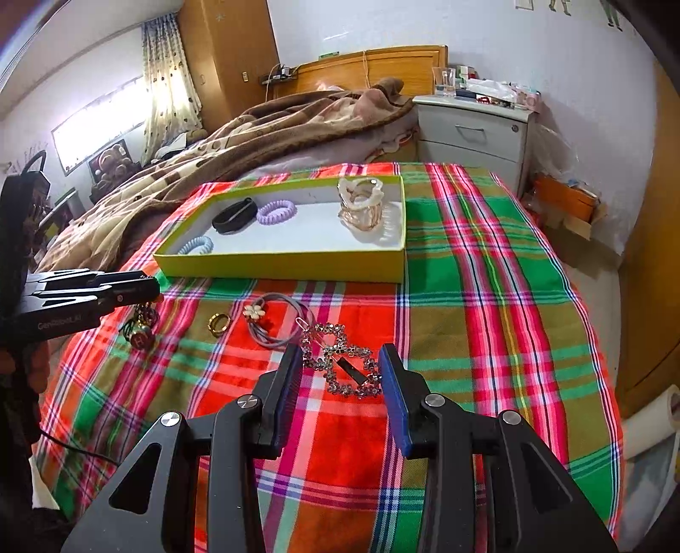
**Question:** In this picture, how far from the camera is point (480,483)?
A. 41.0 cm B. 19.6 cm C. 9.4 cm D. 4.5 cm
**Answer:** C. 9.4 cm

**Question:** Compare point (303,488) with point (437,118): which one is closer to the camera?
A. point (437,118) B. point (303,488)
**Answer:** B. point (303,488)

**Question:** Point (347,291) is less than 9 cm from camera, true?
A. Yes B. No
**Answer:** B. No

**Question:** what depth is point (486,358) at
A. 30.0 cm B. 14.8 cm
**Answer:** B. 14.8 cm

**Question:** Is point (258,145) in excess of 30 cm from the lens?
A. No B. Yes
**Answer:** B. Yes

**Question:** Let me know the depth of point (476,337).
A. 16.1 cm B. 28.7 cm
**Answer:** A. 16.1 cm

